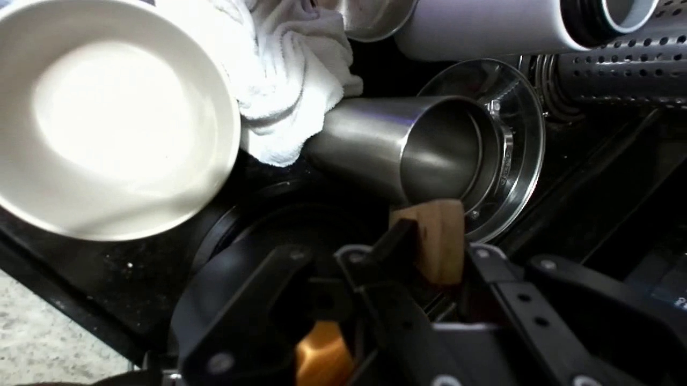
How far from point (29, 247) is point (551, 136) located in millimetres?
605

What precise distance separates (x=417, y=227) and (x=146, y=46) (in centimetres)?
26.3

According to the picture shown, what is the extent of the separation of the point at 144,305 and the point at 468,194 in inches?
12.38

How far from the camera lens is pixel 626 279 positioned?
430 millimetres

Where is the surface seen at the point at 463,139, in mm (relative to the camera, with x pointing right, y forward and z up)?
(82, 274, 38)

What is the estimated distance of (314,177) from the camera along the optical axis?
0.414m

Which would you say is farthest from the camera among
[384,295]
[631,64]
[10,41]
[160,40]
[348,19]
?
[631,64]

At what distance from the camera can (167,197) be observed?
1.015 ft

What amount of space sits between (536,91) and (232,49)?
405 millimetres

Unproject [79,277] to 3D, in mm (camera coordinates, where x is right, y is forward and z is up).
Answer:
(-234, 346, -74)

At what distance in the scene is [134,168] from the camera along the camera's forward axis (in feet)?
1.064

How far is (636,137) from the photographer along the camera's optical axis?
60.6cm

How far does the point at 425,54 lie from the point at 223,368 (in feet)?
1.247

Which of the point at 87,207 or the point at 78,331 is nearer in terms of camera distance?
the point at 87,207

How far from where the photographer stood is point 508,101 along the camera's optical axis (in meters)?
0.503

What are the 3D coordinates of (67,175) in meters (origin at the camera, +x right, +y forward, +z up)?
(-0.207, 0.294, 0.014)

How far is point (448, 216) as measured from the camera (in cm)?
12.8

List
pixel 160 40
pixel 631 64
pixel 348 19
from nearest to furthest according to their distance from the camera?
pixel 160 40, pixel 348 19, pixel 631 64

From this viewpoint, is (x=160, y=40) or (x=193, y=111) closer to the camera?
(x=160, y=40)

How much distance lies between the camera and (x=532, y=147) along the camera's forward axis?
0.525 m

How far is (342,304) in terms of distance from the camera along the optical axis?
0.111 metres

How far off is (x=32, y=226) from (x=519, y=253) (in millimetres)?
552

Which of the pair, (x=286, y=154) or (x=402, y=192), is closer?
(x=402, y=192)
